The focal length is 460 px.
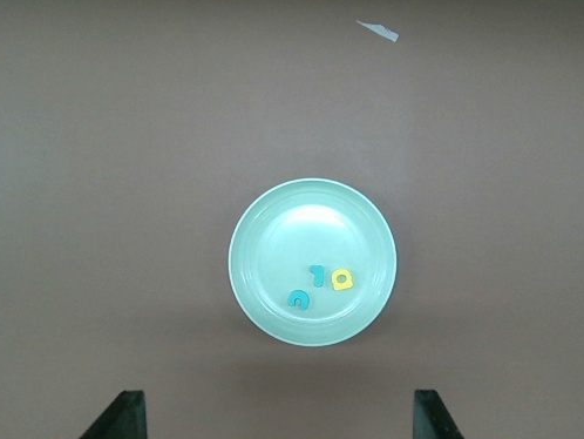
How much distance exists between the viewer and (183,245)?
56.7 cm

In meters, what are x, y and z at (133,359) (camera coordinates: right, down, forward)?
(-0.198, 0.175, 0.569)

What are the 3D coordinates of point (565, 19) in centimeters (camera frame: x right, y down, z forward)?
(33.4, -24.4, 54.2)

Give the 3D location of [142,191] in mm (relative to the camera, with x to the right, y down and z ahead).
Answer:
(-185, -34, 570)

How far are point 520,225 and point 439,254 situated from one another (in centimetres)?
10.5

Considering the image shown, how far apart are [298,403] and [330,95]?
1.248ft

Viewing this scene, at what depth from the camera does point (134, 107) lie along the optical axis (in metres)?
0.572

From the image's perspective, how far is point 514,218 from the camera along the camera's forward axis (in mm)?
544

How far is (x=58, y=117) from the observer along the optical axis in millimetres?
578

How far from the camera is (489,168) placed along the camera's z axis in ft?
1.794

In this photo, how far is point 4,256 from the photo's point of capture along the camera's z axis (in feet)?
1.902

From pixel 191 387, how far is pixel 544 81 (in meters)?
0.576

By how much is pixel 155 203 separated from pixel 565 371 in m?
0.547

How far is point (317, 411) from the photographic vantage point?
55.5 cm

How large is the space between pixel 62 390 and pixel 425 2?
0.659 meters

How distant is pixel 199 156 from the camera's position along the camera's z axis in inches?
22.30

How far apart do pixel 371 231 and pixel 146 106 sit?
1.041 ft

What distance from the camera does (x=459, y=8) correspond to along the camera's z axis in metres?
0.550
